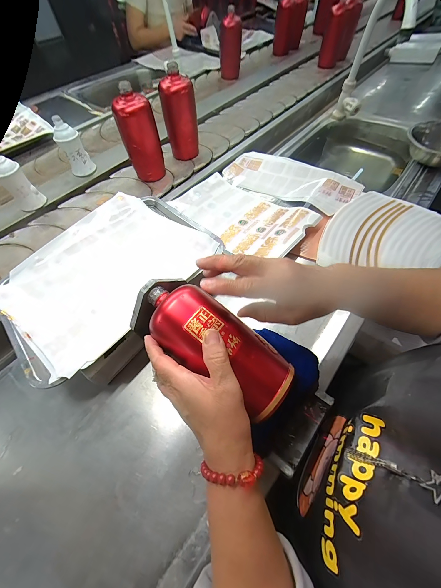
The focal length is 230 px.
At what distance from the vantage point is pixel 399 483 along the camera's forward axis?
0.554 ft

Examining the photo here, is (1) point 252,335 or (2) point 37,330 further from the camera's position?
(2) point 37,330

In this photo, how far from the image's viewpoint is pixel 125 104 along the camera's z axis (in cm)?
47.9

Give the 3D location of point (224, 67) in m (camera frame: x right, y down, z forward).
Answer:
(0.016, -1.006, 1.011)

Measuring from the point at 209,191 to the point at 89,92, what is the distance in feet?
3.462

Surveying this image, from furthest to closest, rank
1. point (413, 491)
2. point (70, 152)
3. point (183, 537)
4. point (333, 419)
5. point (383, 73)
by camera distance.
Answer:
point (383, 73) → point (70, 152) → point (333, 419) → point (183, 537) → point (413, 491)

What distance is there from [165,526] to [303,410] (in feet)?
0.685

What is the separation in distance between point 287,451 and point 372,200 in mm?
527

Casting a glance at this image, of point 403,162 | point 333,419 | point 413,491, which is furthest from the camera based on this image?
point 403,162

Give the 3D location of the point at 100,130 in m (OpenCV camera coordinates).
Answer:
(-0.400, -0.544, 0.759)

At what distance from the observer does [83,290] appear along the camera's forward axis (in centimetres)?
39.4

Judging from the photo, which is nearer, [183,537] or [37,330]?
[183,537]

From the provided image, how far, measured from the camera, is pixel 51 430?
0.323 meters

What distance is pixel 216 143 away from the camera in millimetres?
700

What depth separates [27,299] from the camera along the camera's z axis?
382 millimetres

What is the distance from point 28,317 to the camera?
0.362 metres

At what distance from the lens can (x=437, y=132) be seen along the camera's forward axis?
57.8cm

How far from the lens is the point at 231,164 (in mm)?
635

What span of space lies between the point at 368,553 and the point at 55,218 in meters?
0.727

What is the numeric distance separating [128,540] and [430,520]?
294mm

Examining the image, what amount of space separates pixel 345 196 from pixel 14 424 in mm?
738

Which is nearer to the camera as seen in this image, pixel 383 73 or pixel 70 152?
pixel 70 152

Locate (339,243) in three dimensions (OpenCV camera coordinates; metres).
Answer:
(0.229, -0.096, 0.437)
